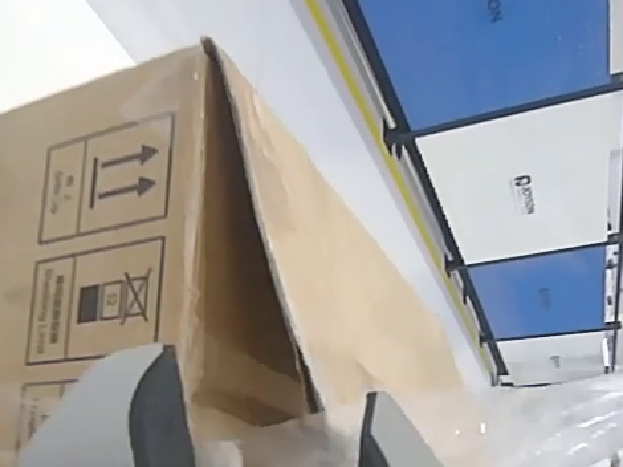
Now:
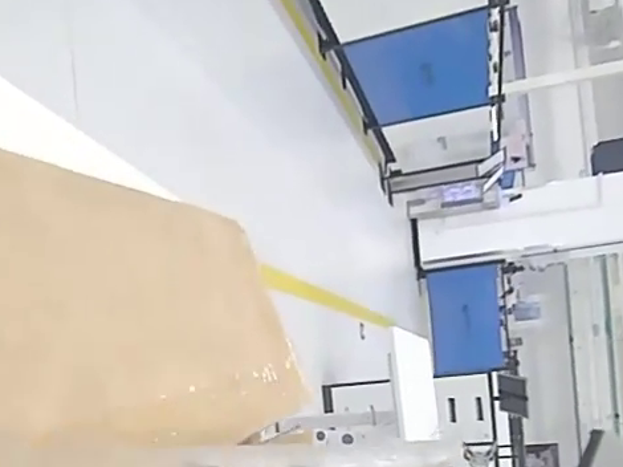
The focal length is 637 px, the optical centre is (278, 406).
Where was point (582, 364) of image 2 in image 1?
out of view
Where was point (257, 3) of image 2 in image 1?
[396, 226]
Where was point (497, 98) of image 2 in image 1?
[613, 325]
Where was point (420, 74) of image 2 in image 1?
[538, 298]
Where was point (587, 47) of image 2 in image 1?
out of view
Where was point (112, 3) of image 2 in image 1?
hidden
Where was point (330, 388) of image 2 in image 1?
out of view
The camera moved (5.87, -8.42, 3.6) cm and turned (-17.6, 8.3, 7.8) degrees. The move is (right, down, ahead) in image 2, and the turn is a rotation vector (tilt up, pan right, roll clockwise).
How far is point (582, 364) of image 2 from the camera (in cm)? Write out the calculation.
In image 1: out of view, so can't triangulate
Depth by eye ≈ 711.7 cm
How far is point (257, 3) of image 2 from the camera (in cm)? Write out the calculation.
In image 1: (396, 226)
Lens distortion: too large to triangulate
Depth by eye ≈ 270.7 cm
